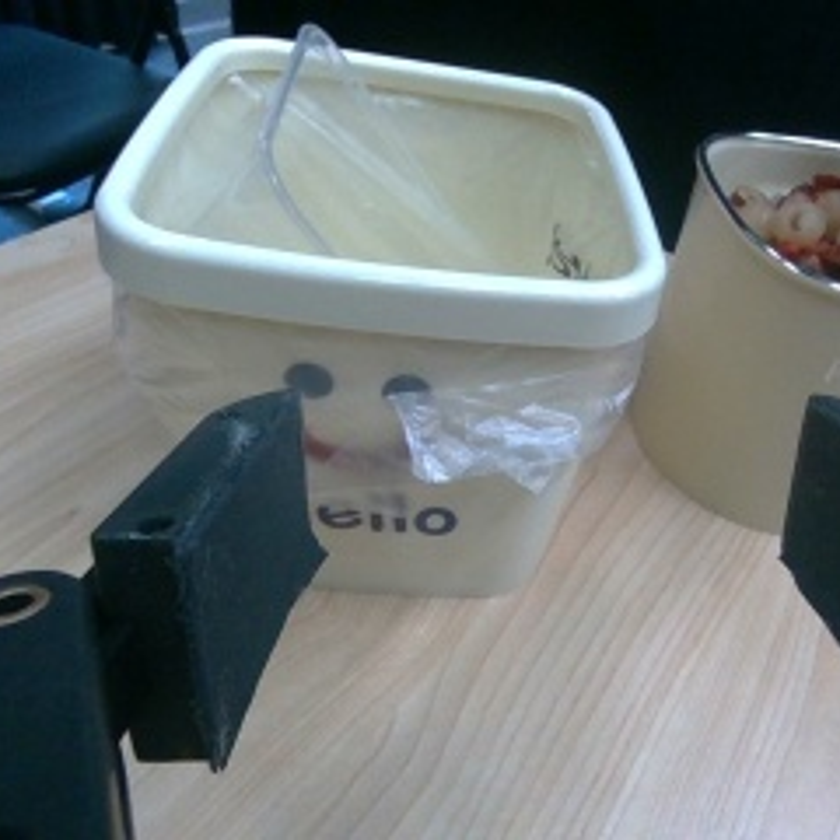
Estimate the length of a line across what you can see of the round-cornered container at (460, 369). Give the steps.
Real size ≈ 14.5 cm
Opposite edges: (112, 286), (639, 363)
Size in pixels = √((639 - 112)² + (363 - 286)²) = 533 px
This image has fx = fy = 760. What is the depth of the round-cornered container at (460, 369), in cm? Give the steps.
Depth = focal length · real size / size in pixels = 760 · 14.5 / 533 = 20.7 cm
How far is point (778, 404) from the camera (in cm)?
30.0
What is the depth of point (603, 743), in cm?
26.0
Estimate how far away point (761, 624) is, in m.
0.31
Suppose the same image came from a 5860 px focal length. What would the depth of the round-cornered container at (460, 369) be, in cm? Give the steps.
Depth = focal length · real size / size in pixels = 5860 · 14.5 / 533 = 159.4 cm
